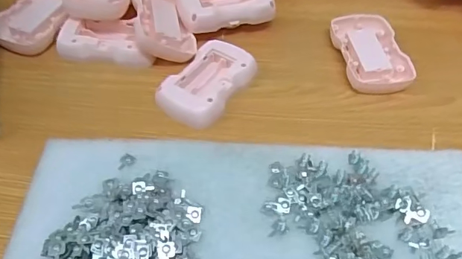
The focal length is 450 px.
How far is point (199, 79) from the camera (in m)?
0.364
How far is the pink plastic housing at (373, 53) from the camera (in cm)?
40.3
